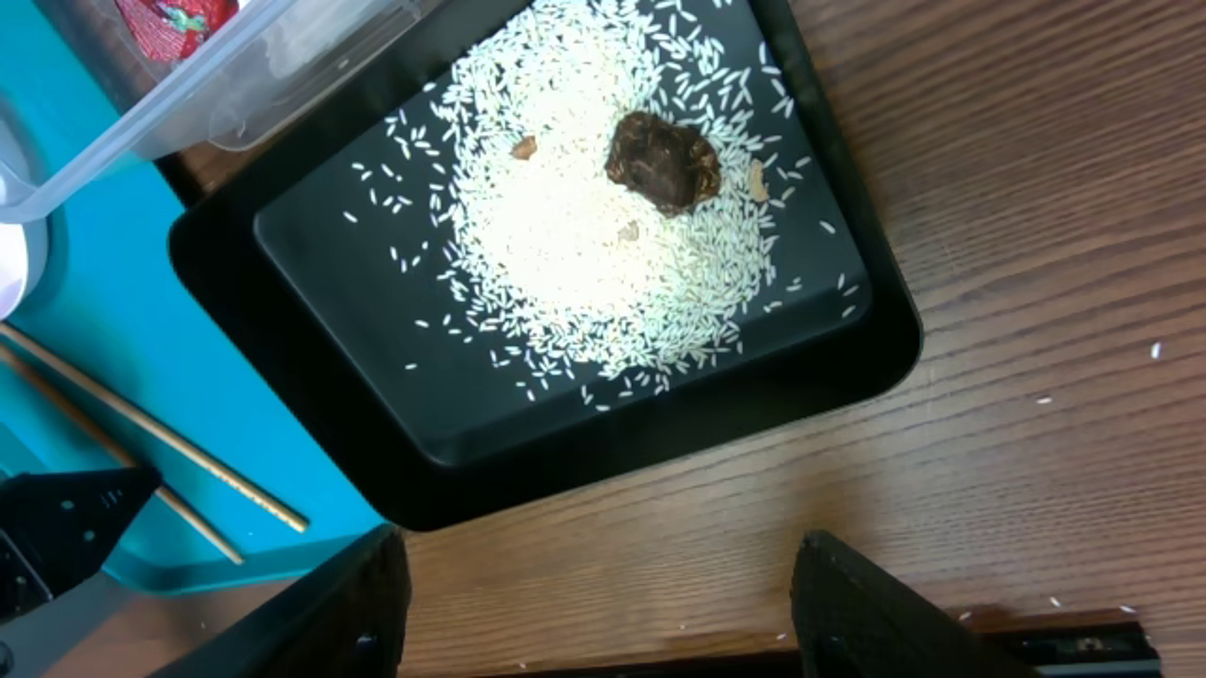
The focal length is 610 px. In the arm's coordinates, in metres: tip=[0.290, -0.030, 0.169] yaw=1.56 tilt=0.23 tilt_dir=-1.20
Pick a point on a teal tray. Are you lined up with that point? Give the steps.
Teal tray: at (110, 311)
Going straight down, the gripper lands at: (694, 215)
Offset right in the image ~ -0.329 m
Offset up in the image ~ -0.083 m
Image right, in the arm's axes = (cos(yaw), sin(yaw)) = (cos(1.56), sin(1.56)) = (0.011, 1.000)
Image up, in the arm's axes = (-sin(yaw), cos(yaw)) = (-1.000, 0.011)
Move = offset right * image right + offset up * image up = -0.329 * (0.011, 1.000) + (-0.083) * (-1.000, 0.011) = (0.079, -0.330) m
New position = tip + move = (0.290, -0.030) + (0.079, -0.330) = (0.369, -0.360) m
Length of the move = sqrt(0.079**2 + (-0.330)**2) = 0.339 m
Lined up (within 0.02 m)? 0.339 >= 0.02, so no
